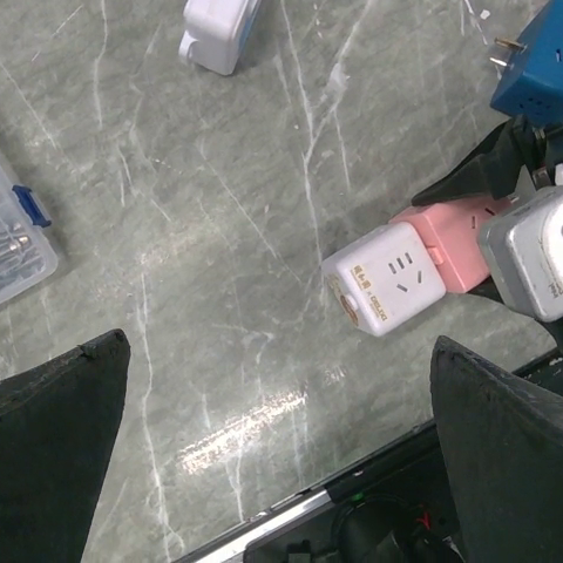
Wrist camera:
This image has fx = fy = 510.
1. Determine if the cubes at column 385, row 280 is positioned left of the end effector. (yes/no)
No
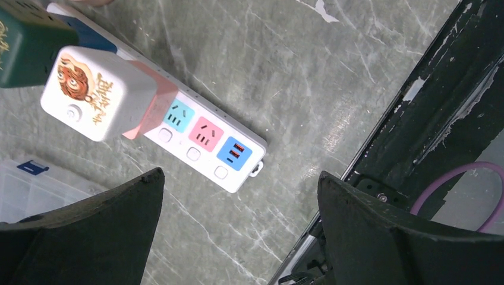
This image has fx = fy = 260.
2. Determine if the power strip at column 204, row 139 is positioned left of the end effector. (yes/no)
Yes
